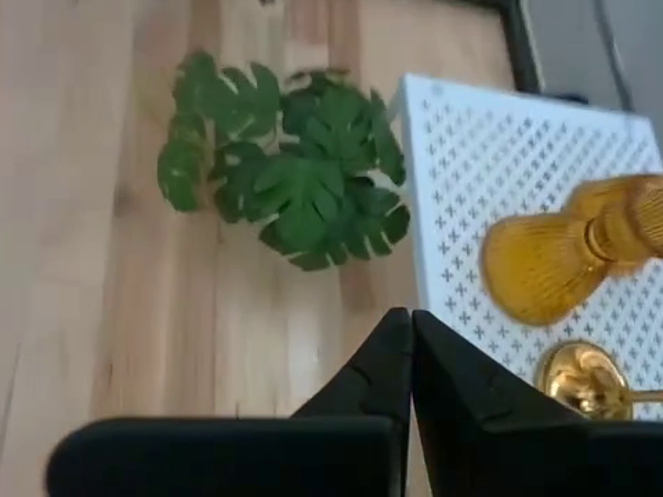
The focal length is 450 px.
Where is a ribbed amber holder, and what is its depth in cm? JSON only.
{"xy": [550, 253], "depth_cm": 23.5}
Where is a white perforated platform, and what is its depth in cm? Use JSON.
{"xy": [503, 149], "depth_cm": 29.8}
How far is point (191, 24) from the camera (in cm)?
40.7
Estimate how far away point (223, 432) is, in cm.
3.5
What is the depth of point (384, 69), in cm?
46.7
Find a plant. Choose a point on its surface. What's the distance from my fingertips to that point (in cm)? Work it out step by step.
Where the fingertips would meet: at (412, 328), depth ≈ 10.9 cm
Plant: at (289, 151), depth ≈ 27.2 cm
Forward = object depth − fingertip depth = 27.2 − 10.9 = 16.3 cm
Right of the fingertips ≈ -5.8 cm
Down from the fingertips ≈ -7.9 cm
Distance = √(forward² + right² + down²) = √(16.3² + (-5.8)² + (-7.9)²) = 19.0 cm
